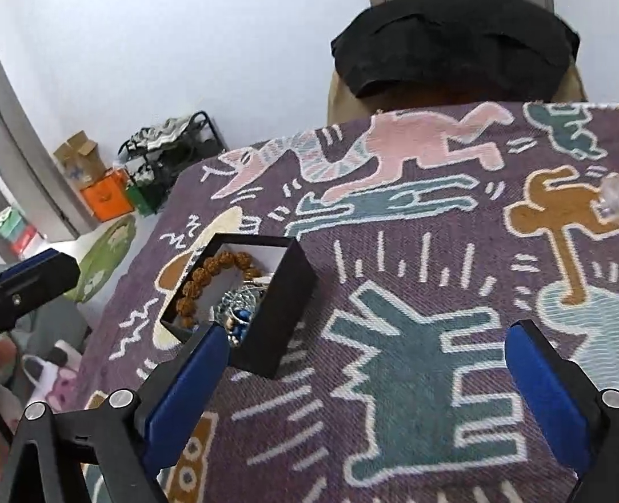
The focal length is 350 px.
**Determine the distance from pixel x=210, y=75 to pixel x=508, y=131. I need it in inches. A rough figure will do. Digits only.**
68

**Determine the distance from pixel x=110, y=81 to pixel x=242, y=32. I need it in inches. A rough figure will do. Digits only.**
38

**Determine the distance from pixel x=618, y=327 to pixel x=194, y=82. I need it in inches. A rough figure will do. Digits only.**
80

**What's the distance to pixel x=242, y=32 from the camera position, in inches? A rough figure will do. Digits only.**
59

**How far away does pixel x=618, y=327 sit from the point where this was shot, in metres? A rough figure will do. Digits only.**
0.19

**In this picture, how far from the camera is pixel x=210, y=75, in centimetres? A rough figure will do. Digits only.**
169

